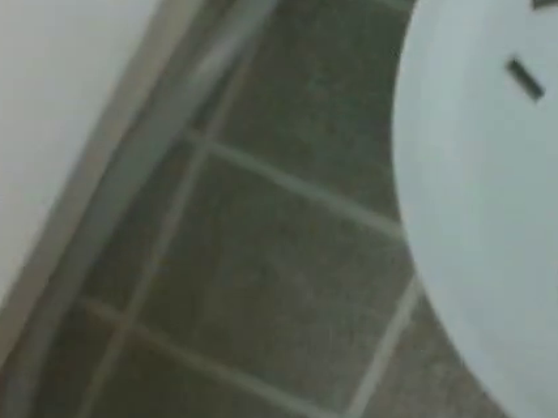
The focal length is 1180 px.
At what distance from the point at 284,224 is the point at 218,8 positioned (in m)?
0.04

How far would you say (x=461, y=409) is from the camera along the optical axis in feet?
0.72

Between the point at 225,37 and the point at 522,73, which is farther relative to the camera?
the point at 225,37

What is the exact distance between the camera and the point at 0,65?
0.20 m

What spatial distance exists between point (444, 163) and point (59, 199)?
6.3 cm

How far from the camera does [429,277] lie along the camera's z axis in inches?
7.65

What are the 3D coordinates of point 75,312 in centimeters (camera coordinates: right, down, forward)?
(-3.9, 2.0, 23.8)

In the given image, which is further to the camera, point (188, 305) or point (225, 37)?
point (188, 305)

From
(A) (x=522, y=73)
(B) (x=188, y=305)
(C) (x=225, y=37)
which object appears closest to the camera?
(A) (x=522, y=73)

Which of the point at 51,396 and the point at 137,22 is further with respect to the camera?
the point at 51,396

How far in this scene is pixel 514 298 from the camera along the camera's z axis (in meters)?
0.19

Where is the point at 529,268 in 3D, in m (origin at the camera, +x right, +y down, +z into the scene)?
(0.040, 0.009, 0.186)

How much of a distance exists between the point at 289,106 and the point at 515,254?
0.197 feet

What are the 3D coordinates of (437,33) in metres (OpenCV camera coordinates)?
(0.026, -0.029, 0.194)

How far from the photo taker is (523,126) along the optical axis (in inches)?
7.37

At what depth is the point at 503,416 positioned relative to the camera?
0.22 m

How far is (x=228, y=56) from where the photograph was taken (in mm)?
212

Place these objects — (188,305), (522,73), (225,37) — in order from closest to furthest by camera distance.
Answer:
(522,73) → (225,37) → (188,305)

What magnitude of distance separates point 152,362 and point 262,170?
43 mm

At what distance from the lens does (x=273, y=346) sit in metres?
0.23

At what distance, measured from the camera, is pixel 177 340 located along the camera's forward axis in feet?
0.76

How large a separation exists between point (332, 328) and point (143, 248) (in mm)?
40

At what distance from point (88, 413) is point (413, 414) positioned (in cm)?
6.4
